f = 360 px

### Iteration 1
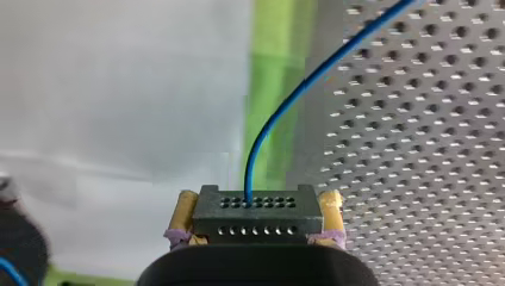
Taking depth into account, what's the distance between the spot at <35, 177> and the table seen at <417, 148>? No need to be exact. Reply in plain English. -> In the real scene, the spot at <35, 177> and the table seen at <417, 148> are separated by 38 centimetres, point to point.
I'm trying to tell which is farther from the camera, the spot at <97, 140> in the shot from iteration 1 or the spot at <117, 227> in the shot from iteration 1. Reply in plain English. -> Between the spot at <97, 140> in the shot from iteration 1 and the spot at <117, 227> in the shot from iteration 1, the more distant from the lens is the spot at <117, 227> in the shot from iteration 1.
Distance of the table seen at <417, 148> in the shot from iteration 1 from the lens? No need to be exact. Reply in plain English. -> The distance between the lens and the table seen at <417, 148> in the shot from iteration 1 is 30 centimetres.

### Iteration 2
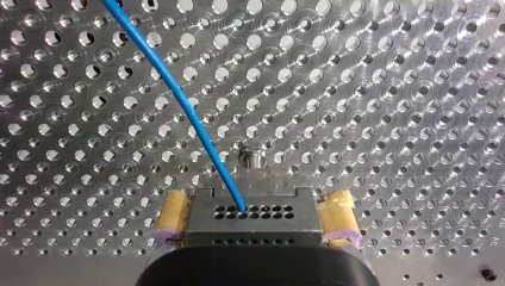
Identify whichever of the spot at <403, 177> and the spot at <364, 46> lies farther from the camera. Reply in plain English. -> Between the spot at <403, 177> and the spot at <364, 46>, the one lying at greater depth is the spot at <403, 177>.
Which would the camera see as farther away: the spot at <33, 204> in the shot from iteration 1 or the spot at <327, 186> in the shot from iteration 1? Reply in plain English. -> Looking at the spot at <33, 204> in the shot from iteration 1 and the spot at <327, 186> in the shot from iteration 1, the one further back is the spot at <33, 204> in the shot from iteration 1.

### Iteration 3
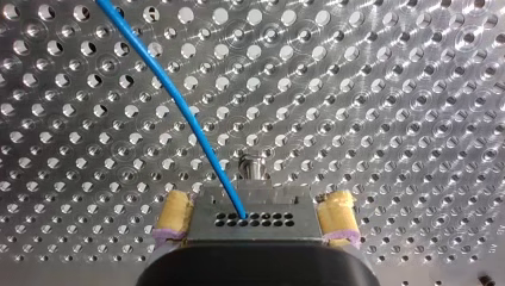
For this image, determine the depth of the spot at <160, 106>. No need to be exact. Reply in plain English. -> Measured from the camera, the spot at <160, 106> is 23 centimetres away.
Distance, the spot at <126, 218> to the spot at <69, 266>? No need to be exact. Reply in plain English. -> The distance separating the spot at <126, 218> and the spot at <69, 266> is roughly 7 centimetres.
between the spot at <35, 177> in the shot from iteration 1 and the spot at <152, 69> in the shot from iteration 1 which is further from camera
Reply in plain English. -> Between the spot at <35, 177> in the shot from iteration 1 and the spot at <152, 69> in the shot from iteration 1, the object deeper in the scene is the spot at <35, 177> in the shot from iteration 1.
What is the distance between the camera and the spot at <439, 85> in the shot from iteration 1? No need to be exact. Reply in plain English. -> The spot at <439, 85> in the shot from iteration 1 has a depth from the camera of 27 centimetres.
